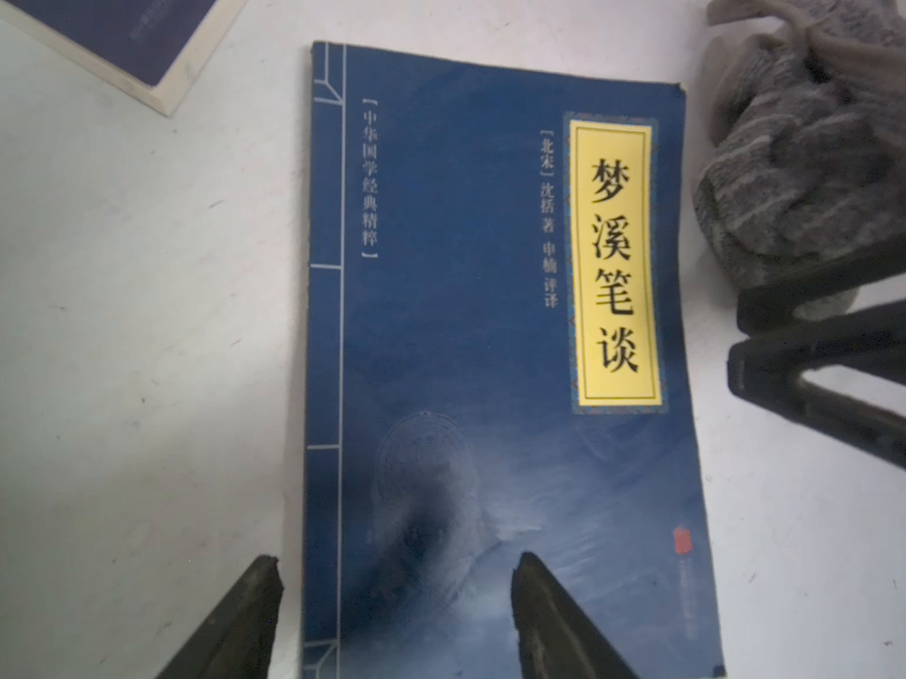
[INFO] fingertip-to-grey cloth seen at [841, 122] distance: 19.5 cm
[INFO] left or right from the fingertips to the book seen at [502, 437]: right
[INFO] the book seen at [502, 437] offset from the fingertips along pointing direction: 4.7 cm
